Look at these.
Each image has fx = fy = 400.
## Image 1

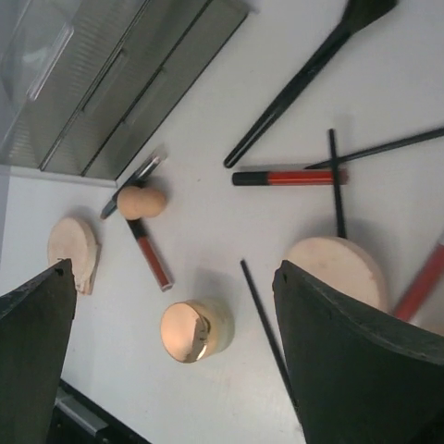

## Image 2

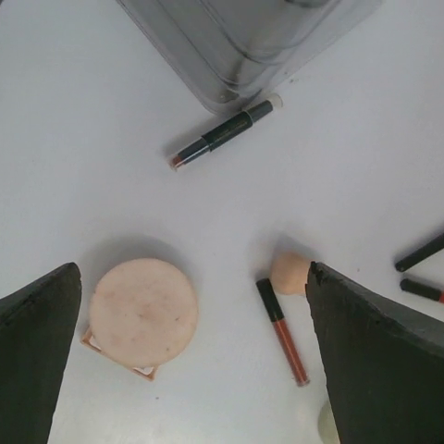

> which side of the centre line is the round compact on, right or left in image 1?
Right
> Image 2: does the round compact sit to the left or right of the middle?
Left
